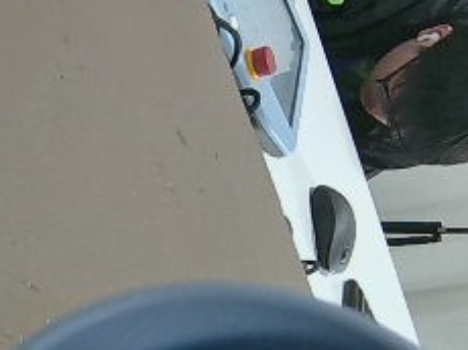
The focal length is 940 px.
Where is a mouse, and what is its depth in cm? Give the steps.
Pixel: (330, 210)
Endpoints: (330, 187), (337, 272)
Apparent size = √((337 - 330)² + (272 - 187)²) = 85 px
True size ≈ 9.9 cm
Depth = focal length · true size / apparent size = 940 · 9.9 / 85 = 109.5 cm
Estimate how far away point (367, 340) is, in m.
0.20
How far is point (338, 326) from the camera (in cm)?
20.4
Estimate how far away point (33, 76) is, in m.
0.40
